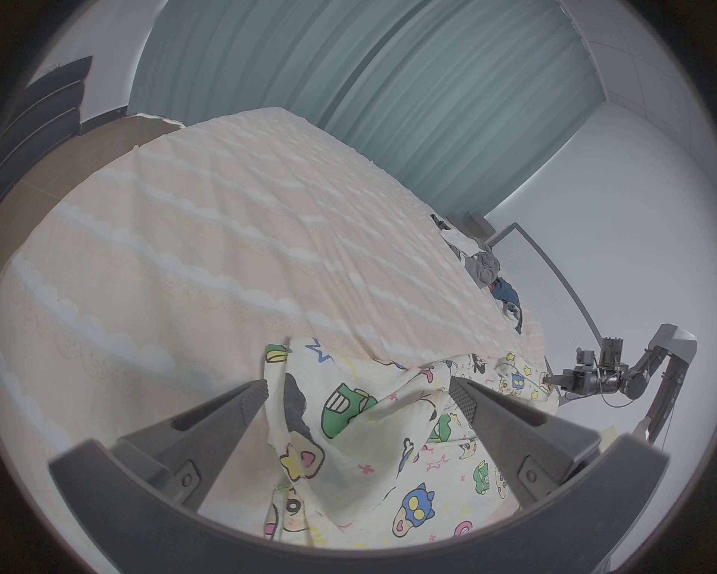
Guess how far the point at (418, 366) is from the lens. Give it in m. Roughly is fine. Digits only.
0.2
Which has the lower depth value, the point at (497, 166) or the point at (495, 351)?
point at (495, 351)
Estimate the distance from the camera to the point at (489, 216). Give it in m. Roughly is fine. Digits only.
1.7
distance camera the point at (509, 272)
Give it in m. Roughly is fine. Digits only.
1.4
Checking: how far is the point at (494, 161) from my camera right now? Give it in m. Roughly is fine. Digits only.
1.3
How far apart, point to point, are the point at (494, 161) and the point at (509, 272)? Give it in m. Roughly is fine. Digits only.
1.0
How far off is the point at (489, 216) from the point at (483, 141)? Give it in m. Roughly is fine. Digits only.
0.8
